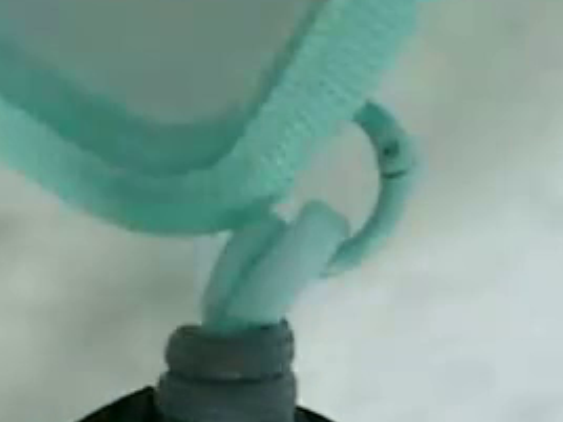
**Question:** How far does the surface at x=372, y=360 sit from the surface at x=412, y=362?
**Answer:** 0.7 cm

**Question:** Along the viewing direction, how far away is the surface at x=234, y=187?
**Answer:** 12.8 cm

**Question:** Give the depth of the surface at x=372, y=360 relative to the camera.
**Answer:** 16.0 cm

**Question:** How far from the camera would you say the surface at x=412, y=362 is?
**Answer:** 15.9 cm

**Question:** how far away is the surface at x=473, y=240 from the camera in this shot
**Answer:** 14.8 cm

